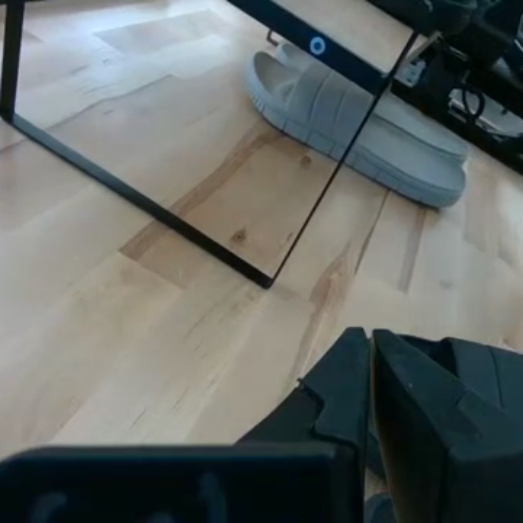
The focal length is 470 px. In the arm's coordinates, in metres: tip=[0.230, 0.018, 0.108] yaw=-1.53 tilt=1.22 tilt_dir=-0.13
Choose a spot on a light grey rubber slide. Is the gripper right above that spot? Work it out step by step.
Light grey rubber slide: pixel (304, 115)
Spot straight below the gripper: below the image
Error right in the image ≈ 0.022 m
Error up in the image ≈ 0.399 m
Image right, in the arm's axes = (cos(yaw), sin(yaw)) = (cos(-1.53), sin(-1.53)) = (0.041, -0.999)
Image up, in the arm's axes = (-sin(yaw), cos(yaw)) = (0.999, 0.041)
Move = error right * image right + error up * image up = 0.022 * (0.041, -0.999) + 0.399 * (0.999, 0.041) = (0.400, -0.006) m
Goal = tip + move = (0.230, 0.018) + (0.400, -0.006) = (0.630, 0.012) m
Length of the move = sqrt(0.400^2 + (-0.006)^2) = 0.400 m
Lined up (within 0.02 m)? 0.400 >= 0.02, so no
